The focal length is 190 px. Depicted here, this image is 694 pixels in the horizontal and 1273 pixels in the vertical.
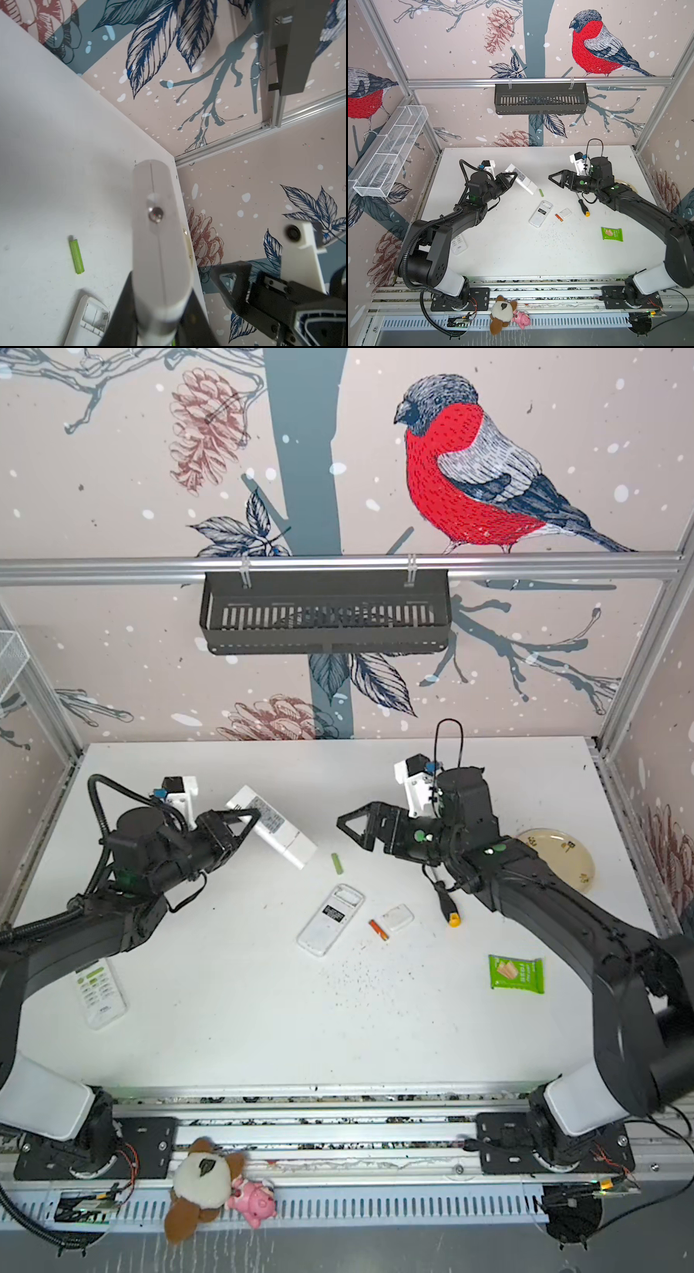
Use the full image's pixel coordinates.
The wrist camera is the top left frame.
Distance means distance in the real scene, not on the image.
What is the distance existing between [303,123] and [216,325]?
0.75 m

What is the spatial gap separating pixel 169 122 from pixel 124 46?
11.72 inches

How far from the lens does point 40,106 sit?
280 millimetres

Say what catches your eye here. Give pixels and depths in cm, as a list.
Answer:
- green battery (77, 254): 26.2 cm

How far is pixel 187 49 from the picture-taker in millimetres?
438

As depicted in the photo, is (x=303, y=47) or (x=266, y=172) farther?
(x=266, y=172)

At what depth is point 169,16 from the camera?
0.36 m

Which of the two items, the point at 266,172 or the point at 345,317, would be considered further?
the point at 266,172

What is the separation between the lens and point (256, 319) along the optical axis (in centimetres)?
26.3

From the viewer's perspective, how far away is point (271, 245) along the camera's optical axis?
0.70 meters

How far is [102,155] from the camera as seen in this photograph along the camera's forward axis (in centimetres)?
38.9

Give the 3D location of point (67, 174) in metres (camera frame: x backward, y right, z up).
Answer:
(-0.294, -0.167, -0.003)

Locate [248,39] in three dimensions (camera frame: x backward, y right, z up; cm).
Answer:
(-45.5, 17.0, 28.5)

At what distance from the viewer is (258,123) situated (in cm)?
79.0

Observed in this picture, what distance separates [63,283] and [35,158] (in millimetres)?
157

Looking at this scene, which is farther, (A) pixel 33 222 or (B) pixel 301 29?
(B) pixel 301 29

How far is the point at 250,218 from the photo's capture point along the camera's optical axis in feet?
2.45

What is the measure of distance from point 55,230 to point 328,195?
77.5 centimetres
